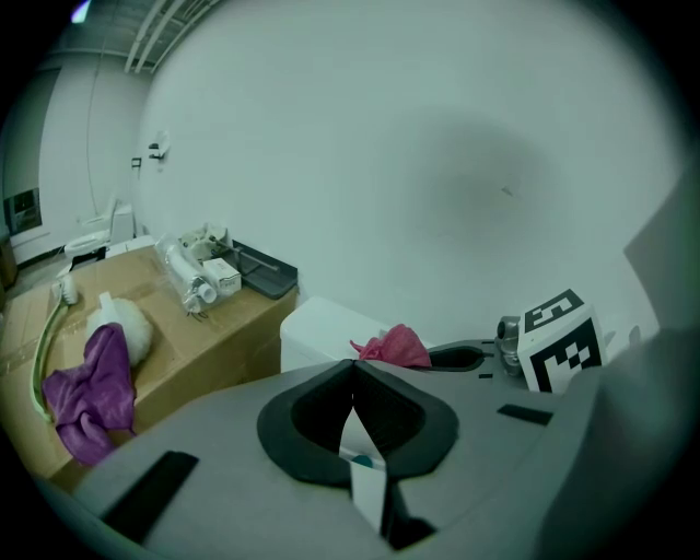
Relative to the camera, the spot at (296,295) sits at a depth of 19 inches.
The straight-line distance between the spot at (340,359) and the spot at (329,205) is 13 inches.
Of the pair the spot at (349,219) and the spot at (209,369), the one farther out is the spot at (349,219).
The image puts the spot at (499,337) at a depth of 5 inches.
The distance separating the spot at (209,369) and the spot at (349,219) is roughly 16 inches.
